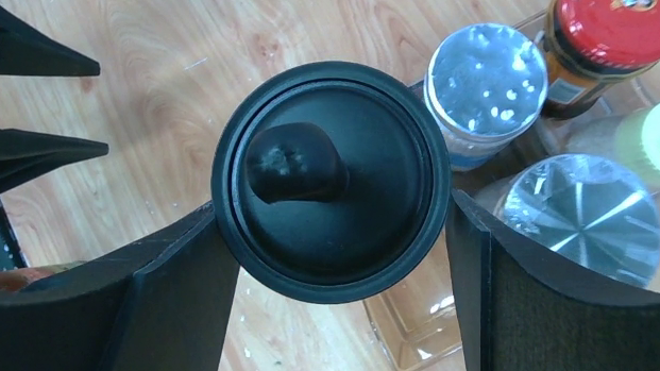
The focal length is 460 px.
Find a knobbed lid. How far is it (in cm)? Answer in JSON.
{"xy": [332, 174], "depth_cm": 9.1}
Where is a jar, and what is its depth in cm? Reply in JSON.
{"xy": [622, 6], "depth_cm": 22.6}
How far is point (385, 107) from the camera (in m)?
0.116
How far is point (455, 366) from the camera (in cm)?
33.8
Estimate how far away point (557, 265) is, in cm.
8.6
